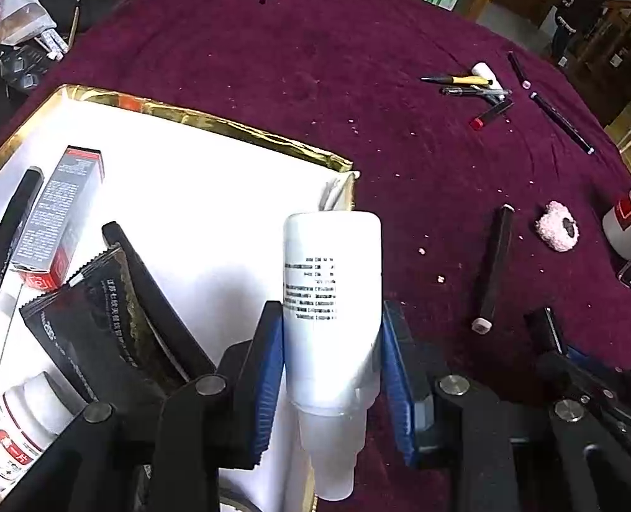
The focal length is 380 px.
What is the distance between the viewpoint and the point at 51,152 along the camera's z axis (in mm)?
220

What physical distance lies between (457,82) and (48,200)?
0.495 meters

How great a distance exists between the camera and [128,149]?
0.244 metres

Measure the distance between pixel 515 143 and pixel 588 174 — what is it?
165mm

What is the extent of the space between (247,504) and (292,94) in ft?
1.116

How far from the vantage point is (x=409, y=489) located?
0.192m

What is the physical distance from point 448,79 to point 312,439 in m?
0.491

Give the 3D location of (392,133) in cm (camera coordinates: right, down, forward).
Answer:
(7.7, -12.2, 36.3)

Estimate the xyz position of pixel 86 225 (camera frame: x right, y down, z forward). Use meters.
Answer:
(-0.147, -0.016, 0.212)

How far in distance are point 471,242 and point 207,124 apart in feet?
0.779

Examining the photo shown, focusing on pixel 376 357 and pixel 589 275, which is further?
pixel 589 275

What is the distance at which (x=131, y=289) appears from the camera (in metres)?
0.189

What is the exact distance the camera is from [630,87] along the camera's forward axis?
2223 mm

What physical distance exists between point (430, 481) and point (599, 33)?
411.9 cm

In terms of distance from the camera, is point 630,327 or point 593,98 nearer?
point 630,327

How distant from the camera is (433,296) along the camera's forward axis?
27.5 cm

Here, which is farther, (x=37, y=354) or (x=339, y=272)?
(x=37, y=354)

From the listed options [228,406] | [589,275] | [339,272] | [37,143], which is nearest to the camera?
[228,406]

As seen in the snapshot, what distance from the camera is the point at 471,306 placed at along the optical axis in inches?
10.99

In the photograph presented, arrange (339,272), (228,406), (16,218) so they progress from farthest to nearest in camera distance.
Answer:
(16,218) → (339,272) → (228,406)

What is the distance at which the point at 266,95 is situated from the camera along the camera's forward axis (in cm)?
33.7

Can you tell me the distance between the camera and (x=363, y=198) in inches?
11.98

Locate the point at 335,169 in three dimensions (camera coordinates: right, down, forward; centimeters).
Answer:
(1.3, -5.9, 25.5)
